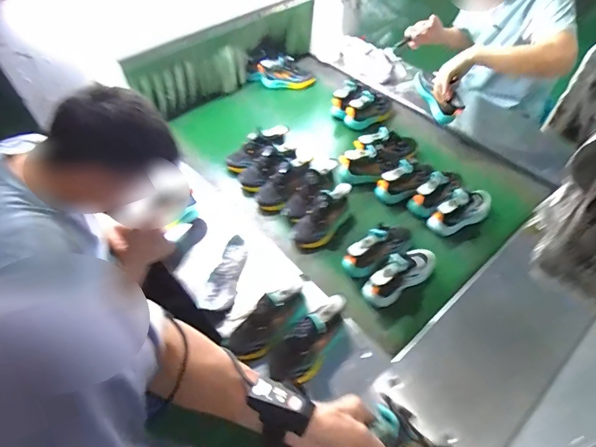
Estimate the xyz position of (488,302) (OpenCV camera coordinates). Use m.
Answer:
(0.431, 0.178, 0.851)

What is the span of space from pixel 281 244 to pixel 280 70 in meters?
0.777

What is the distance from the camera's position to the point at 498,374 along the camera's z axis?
2.585 ft

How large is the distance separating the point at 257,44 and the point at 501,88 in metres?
0.916

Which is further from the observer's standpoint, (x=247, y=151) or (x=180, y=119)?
(x=180, y=119)

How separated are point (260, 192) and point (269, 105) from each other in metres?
0.560

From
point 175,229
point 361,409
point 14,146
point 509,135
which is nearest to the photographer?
point 361,409

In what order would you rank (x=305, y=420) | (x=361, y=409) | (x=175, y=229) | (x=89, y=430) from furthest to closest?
(x=175, y=229)
(x=361, y=409)
(x=305, y=420)
(x=89, y=430)

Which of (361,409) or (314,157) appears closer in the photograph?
(361,409)

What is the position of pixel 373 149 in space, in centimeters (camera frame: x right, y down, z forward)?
(22.5, -22.1, 112.6)

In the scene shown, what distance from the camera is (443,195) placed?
3.466ft

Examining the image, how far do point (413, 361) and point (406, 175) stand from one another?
51.9 centimetres

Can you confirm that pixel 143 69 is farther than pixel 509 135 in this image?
No

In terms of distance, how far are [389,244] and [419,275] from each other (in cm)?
10.5

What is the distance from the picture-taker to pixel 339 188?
103.3cm

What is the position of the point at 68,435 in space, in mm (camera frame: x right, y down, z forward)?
(-104, 96, 171)

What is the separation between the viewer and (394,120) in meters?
1.305

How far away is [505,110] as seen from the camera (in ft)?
4.641

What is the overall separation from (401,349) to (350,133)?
2.565 feet

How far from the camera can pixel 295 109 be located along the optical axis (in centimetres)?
154.5

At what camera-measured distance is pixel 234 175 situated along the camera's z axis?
116.3 centimetres

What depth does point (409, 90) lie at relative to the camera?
142.2 cm

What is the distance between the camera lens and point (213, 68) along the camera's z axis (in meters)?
1.330
